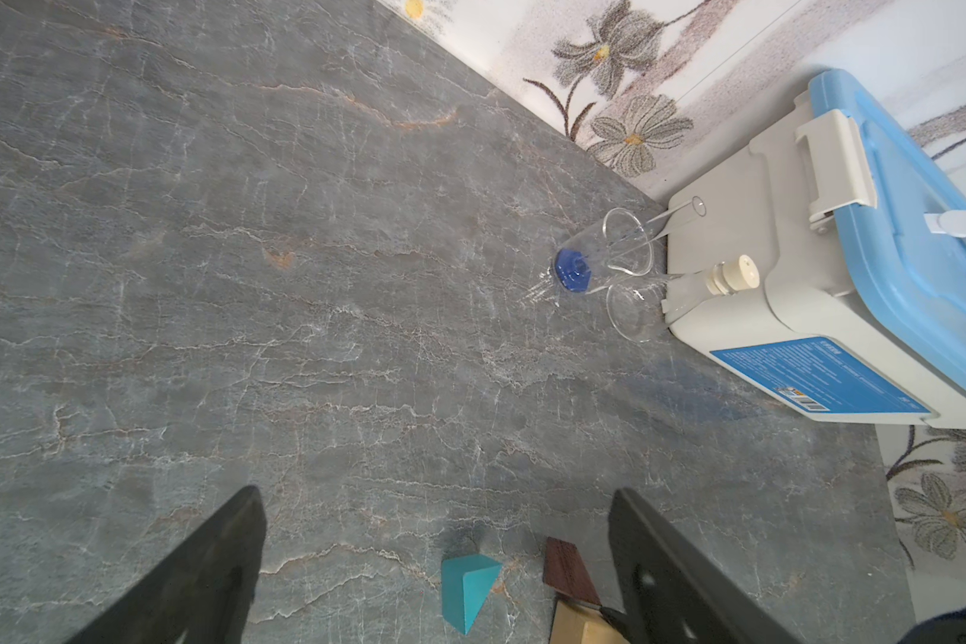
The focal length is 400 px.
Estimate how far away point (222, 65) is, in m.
0.292
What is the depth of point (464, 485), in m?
0.282
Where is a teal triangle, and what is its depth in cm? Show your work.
Location: (471, 573)
Endpoints: (442, 578), (485, 600)
Apparent size = √((485 - 442)² + (600 - 578)²) = 48 px
Actual size ≈ 2.9 cm
Distance = focal length · actual size / apparent size = 400 · 2.9 / 48 = 24.2 cm
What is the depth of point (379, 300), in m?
0.293
